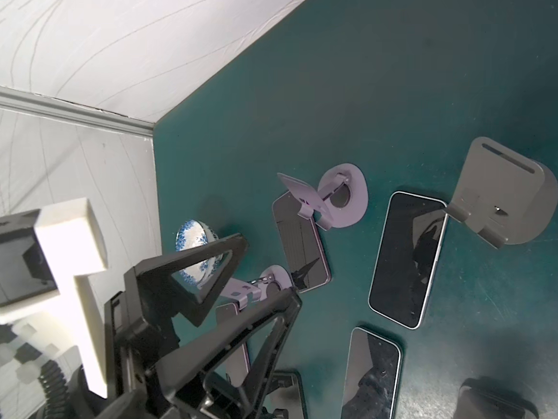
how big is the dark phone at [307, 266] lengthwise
Around 15 cm long.

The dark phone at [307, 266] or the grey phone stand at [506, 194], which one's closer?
The grey phone stand is nearer.

